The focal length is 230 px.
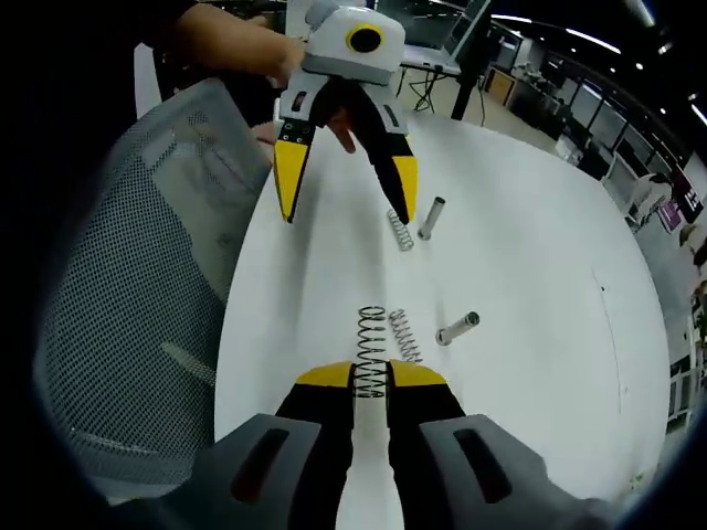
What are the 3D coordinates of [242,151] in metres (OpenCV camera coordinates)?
(-0.166, -0.150, 0.266)

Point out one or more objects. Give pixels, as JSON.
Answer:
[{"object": "held spring", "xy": [372, 351]}]

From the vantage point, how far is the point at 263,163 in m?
0.309

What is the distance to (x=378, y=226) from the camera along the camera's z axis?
0.269 m

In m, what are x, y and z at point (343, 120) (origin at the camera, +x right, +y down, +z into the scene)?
(-0.018, -0.128, 0.186)

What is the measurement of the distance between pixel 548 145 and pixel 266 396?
486.0 centimetres

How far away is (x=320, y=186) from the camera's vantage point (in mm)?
298

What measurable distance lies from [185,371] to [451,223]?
0.349m

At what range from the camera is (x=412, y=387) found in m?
0.079

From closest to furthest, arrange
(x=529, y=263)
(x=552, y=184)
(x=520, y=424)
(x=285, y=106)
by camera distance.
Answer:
(x=285, y=106) < (x=520, y=424) < (x=529, y=263) < (x=552, y=184)

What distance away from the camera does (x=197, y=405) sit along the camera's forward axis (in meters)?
0.156

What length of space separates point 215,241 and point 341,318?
167mm

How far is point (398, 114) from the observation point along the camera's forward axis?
0.523 ft

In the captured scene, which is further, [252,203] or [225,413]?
[252,203]

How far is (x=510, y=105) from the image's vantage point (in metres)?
3.206

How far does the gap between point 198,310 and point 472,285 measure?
29.3cm

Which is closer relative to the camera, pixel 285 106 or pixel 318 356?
pixel 285 106

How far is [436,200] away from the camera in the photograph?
221 millimetres
